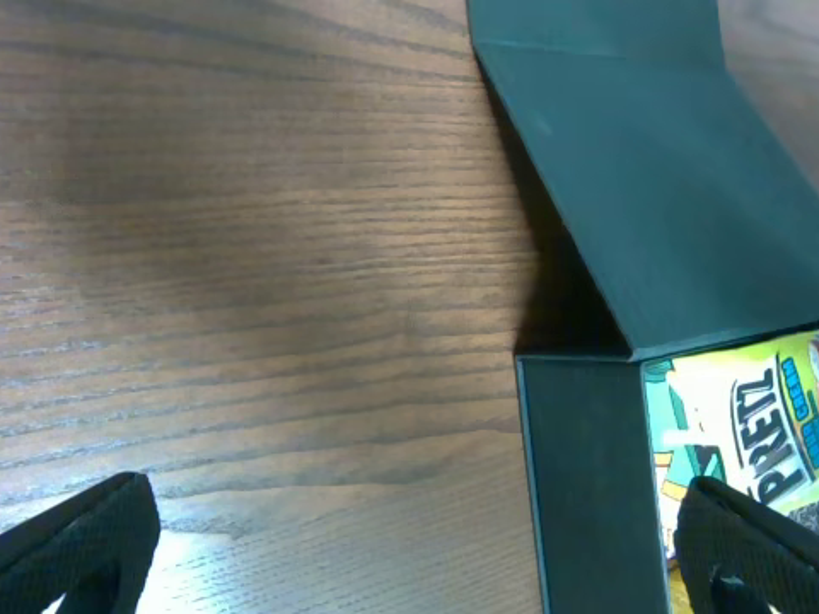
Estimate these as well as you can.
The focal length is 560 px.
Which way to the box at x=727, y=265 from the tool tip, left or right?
right

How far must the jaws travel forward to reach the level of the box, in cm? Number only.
17.0

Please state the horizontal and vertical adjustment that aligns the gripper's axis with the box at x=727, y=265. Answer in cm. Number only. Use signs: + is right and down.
[14.8, 2.4]

